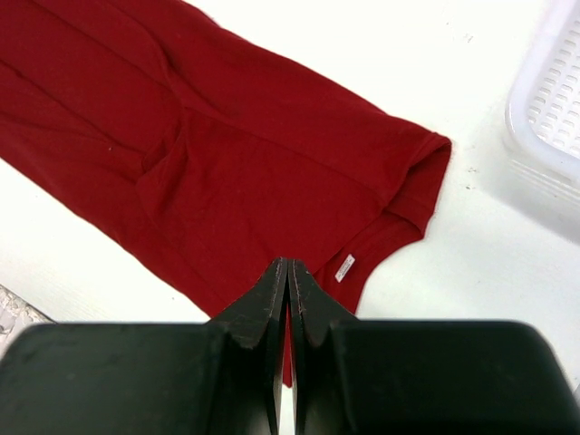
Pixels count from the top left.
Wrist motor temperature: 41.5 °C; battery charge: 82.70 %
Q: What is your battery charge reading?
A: 82.70 %
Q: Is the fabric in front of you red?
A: Yes, dark red.
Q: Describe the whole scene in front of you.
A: A dark red garment or cloth is spread out with some folds on a white surface, and a small pale tag shows near its lower end. Part of a white plastic basket or bin with a perforated base is at the upper right. My dark gripper fingers reach in from the bottom edge, and a bit of something grey and patterned is visible at the lower left.
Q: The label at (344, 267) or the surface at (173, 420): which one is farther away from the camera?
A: The label at (344, 267)
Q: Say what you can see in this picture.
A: A dark red piece of clothing or cloth lies loosely folded on a white surface, with a dark gripper at the bottom and part of a white plastic basket at the right.
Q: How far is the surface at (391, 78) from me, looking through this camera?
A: 34.5 centimetres
